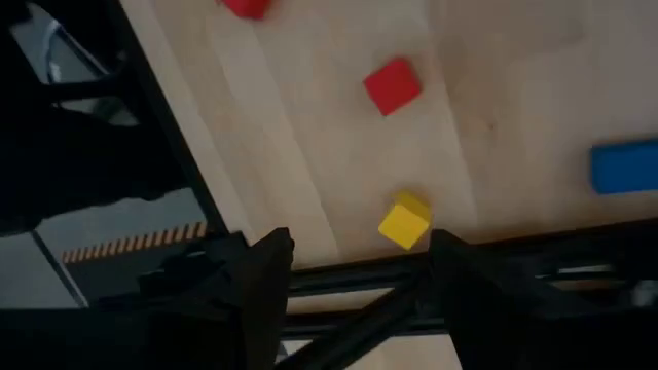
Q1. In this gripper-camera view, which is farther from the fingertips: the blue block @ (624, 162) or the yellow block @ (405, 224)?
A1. blue block

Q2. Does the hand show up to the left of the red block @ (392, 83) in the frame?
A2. Yes

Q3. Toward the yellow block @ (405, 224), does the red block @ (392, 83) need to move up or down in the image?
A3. down

